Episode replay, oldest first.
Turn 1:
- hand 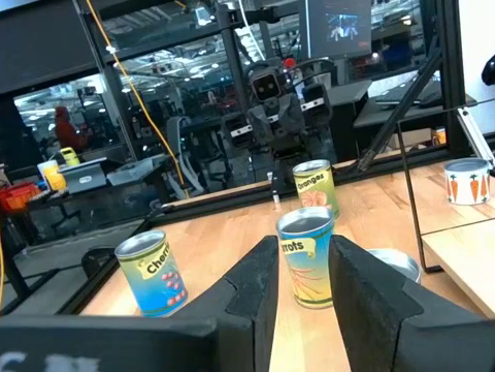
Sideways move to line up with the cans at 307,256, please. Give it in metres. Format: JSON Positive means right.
{"right_m": 0.03}
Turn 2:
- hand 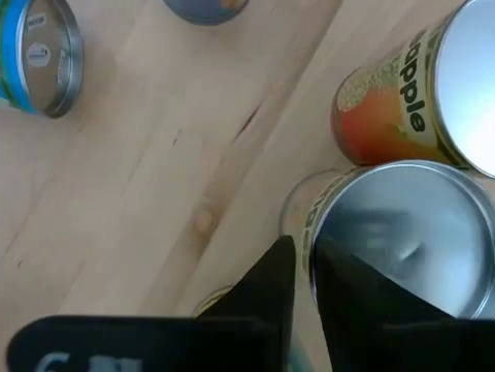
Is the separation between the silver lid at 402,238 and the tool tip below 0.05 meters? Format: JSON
{"estimate": true}
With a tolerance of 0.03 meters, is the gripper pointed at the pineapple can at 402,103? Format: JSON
{"estimate": false}
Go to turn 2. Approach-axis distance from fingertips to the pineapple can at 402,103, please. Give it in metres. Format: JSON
{"estimate_m": 0.03}
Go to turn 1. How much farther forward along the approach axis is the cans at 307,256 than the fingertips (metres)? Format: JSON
{"estimate_m": 0.21}
